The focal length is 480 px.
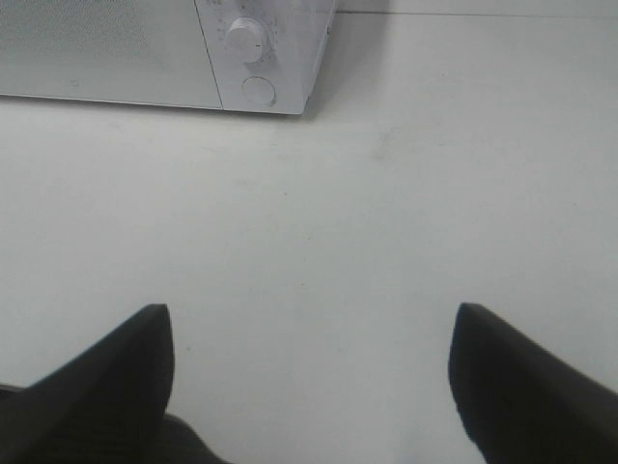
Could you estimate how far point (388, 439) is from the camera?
321 mm

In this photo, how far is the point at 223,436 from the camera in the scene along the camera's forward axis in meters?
0.331

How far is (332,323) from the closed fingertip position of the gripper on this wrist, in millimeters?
265

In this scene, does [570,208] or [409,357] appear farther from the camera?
[570,208]

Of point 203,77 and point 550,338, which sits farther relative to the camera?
point 203,77

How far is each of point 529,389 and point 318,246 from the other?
0.345m

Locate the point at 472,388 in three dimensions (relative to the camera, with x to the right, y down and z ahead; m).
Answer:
(0.036, 0.039, 0.107)

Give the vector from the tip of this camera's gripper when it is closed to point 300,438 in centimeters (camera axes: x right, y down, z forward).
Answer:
(-0.6, 12.0, 20.5)

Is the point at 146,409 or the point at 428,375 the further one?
the point at 428,375

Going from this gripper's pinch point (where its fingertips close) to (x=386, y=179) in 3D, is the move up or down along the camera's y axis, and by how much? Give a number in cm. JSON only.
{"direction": "up", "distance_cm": 6.5}

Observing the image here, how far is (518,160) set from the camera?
47.9 centimetres

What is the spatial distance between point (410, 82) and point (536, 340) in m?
0.334

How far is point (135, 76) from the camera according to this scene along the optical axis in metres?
0.527

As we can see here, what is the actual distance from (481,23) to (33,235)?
1.941ft

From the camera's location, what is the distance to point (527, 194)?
1.474 ft

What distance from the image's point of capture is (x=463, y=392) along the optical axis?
112mm

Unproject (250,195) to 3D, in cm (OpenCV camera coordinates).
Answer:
(-5.8, -1.7, 47.5)

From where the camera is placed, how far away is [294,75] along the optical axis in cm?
48.7

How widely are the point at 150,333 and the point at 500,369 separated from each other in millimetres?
72

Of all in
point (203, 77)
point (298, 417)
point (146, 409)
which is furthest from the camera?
point (203, 77)

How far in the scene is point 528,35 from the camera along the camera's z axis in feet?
2.038

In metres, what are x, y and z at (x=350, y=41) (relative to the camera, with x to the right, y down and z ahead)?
(0.054, -0.229, 0.643)

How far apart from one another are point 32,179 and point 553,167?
529 mm

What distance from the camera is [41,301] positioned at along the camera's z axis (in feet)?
1.359

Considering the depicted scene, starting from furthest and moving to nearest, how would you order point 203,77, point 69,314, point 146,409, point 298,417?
point 203,77, point 69,314, point 298,417, point 146,409

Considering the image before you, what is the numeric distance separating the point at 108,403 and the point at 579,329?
0.366 m

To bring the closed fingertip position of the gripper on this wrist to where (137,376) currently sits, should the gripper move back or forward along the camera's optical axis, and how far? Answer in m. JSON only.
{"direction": "back", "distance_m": 0.023}
